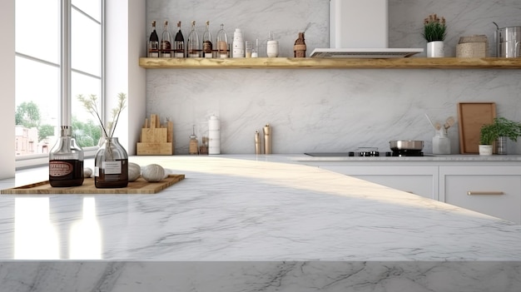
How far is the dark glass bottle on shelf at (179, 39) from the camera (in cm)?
395.9
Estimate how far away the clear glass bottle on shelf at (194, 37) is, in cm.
398.8
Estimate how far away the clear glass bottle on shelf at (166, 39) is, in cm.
392.4
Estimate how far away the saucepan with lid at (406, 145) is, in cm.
362.3
